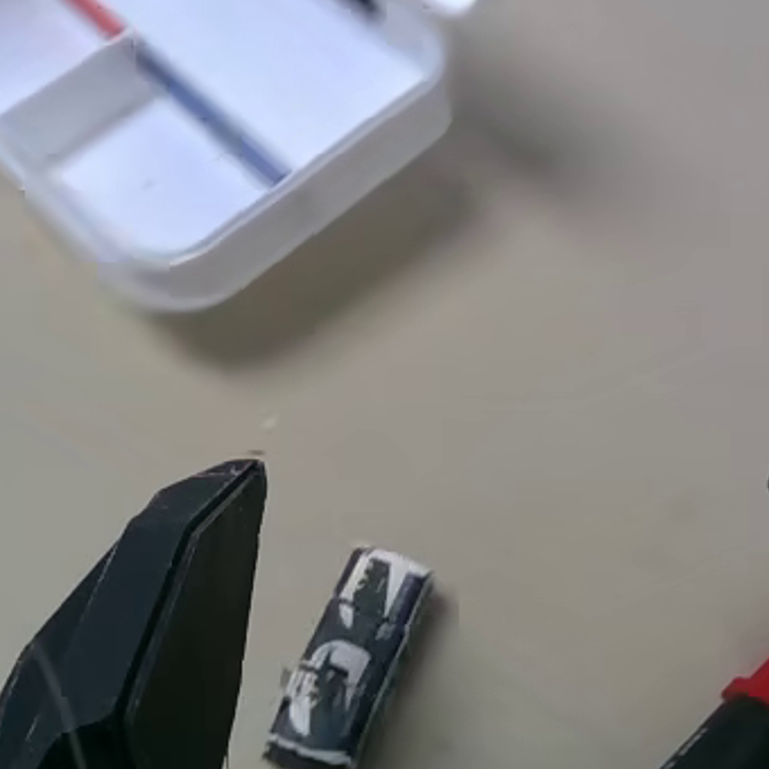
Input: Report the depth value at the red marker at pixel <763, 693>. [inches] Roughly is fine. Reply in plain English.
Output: The distance from the camera to the red marker at pixel <763, 693> is 6 in.
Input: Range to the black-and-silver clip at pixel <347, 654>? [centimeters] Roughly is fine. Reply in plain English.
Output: Seen from the camera, the black-and-silver clip at pixel <347, 654> lies at a depth of 16 cm.
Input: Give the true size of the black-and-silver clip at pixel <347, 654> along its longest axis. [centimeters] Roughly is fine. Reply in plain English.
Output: From one end to the other, the black-and-silver clip at pixel <347, 654> is roughly 4 cm.
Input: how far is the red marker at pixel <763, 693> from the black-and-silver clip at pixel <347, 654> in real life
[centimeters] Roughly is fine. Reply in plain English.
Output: The distance from the black-and-silver clip at pixel <347, 654> to the red marker at pixel <763, 693> is 8 cm.
